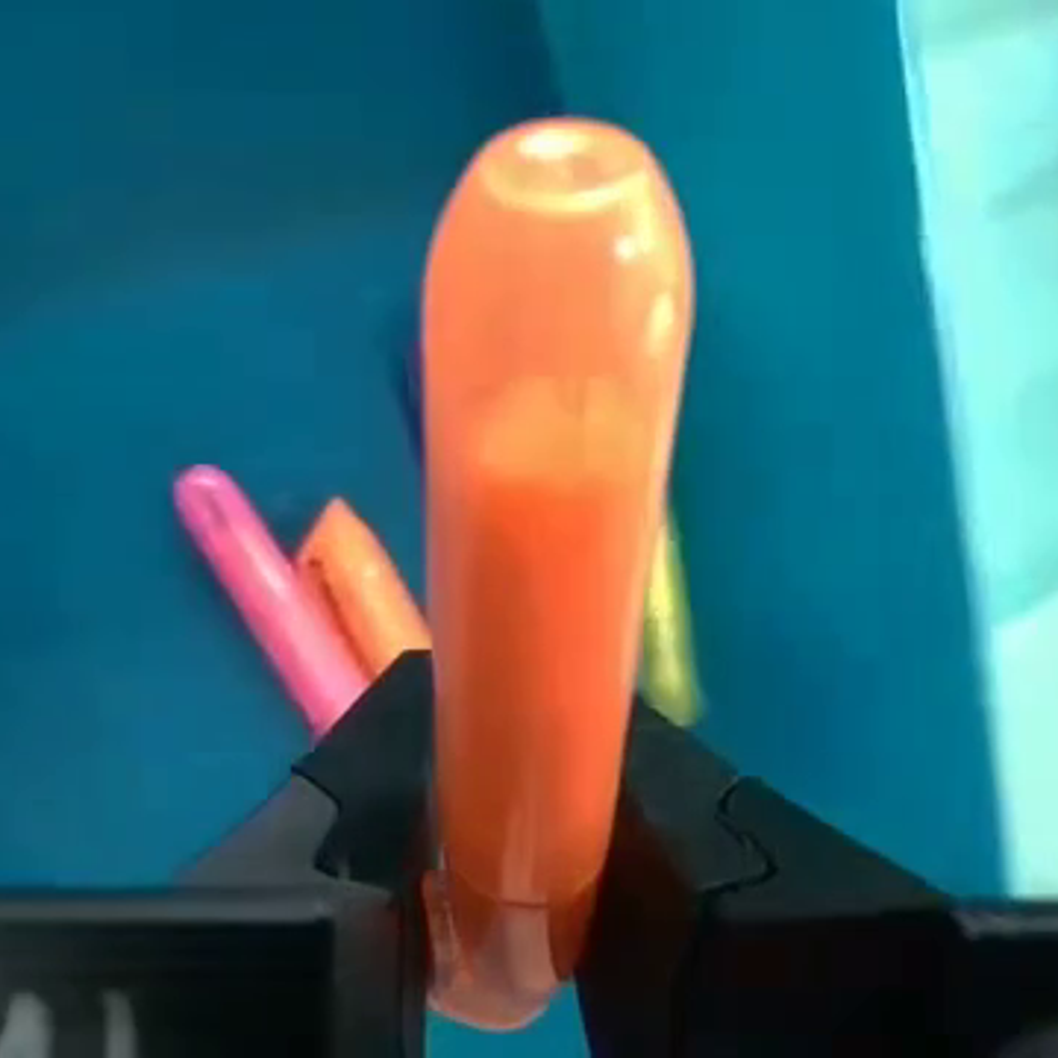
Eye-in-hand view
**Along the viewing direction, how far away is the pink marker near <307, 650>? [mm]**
168 mm

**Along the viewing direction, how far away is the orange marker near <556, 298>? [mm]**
47 mm

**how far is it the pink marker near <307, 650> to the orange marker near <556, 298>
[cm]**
12.7 cm

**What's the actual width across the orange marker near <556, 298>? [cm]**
1.3 cm

